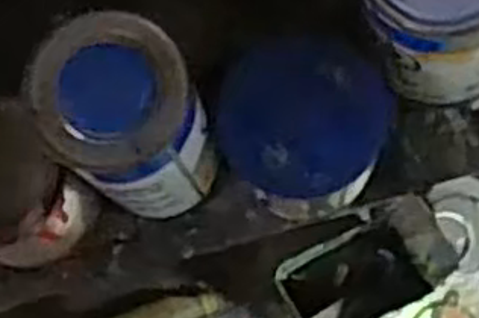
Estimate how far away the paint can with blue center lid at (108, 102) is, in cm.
58.2
